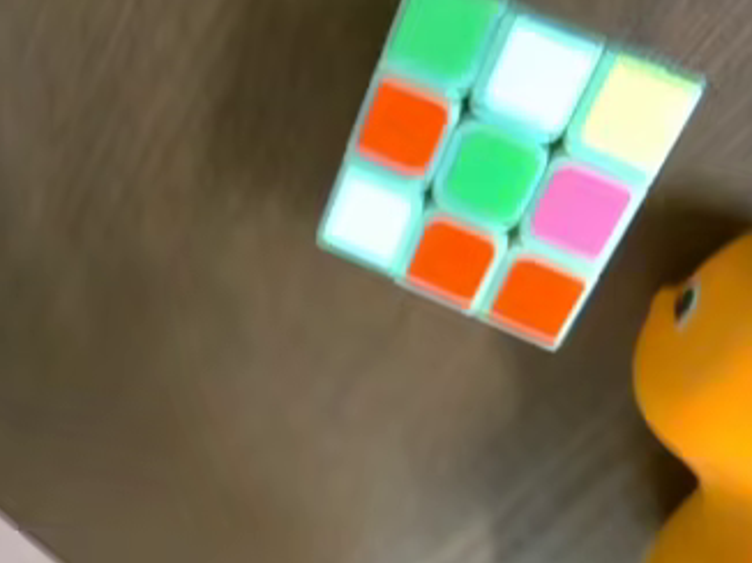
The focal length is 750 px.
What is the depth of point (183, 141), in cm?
21.9
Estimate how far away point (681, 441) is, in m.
0.164
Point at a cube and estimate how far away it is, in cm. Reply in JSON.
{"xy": [460, 250], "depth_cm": 15.1}
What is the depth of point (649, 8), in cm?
17.6
